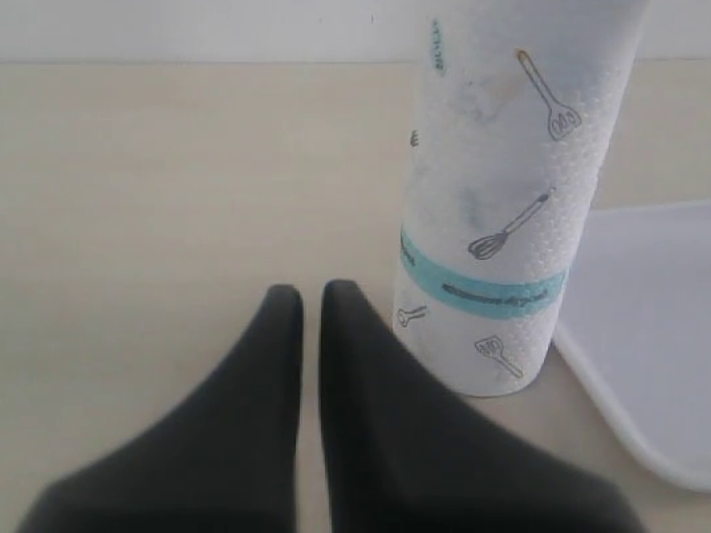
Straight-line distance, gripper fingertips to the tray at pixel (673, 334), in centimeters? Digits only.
31.5
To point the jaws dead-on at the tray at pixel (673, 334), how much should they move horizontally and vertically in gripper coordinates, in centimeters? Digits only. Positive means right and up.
[19.6, -13.2]
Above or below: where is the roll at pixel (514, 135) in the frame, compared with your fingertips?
Above.
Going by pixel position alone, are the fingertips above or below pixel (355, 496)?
Above.
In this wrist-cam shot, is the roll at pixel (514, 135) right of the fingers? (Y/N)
Y.
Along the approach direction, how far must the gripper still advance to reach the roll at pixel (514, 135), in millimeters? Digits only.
135
